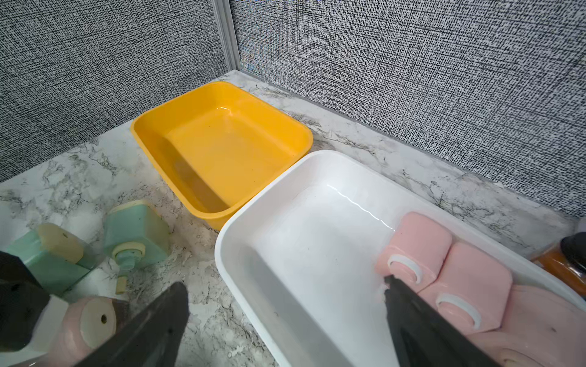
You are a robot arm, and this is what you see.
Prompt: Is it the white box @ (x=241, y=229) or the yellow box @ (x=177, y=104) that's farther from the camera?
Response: the yellow box

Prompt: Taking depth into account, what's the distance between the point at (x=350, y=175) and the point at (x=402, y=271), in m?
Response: 0.153 m

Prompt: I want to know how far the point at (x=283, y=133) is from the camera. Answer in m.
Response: 0.460 m

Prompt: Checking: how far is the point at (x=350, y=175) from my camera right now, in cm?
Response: 34.4 cm

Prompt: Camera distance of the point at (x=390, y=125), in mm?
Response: 506 mm

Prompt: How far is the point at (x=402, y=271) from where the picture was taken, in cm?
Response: 23.4 cm

